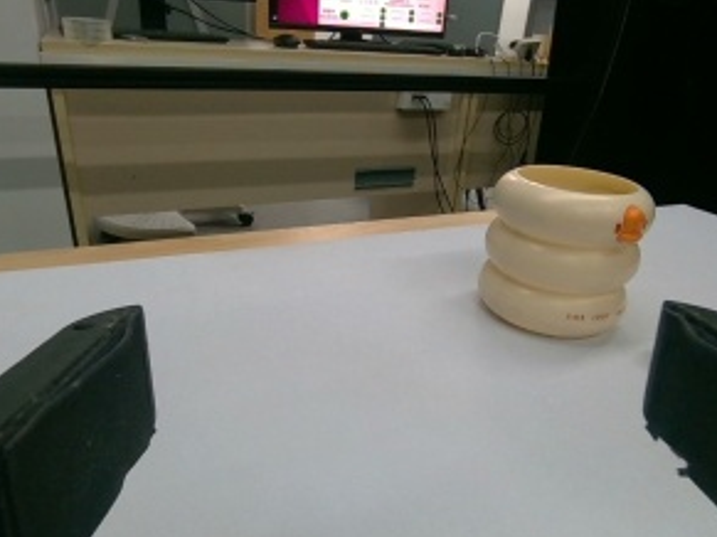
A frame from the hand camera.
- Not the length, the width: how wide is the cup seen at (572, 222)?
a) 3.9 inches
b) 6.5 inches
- a
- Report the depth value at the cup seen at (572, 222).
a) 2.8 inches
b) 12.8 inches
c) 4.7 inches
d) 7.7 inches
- b
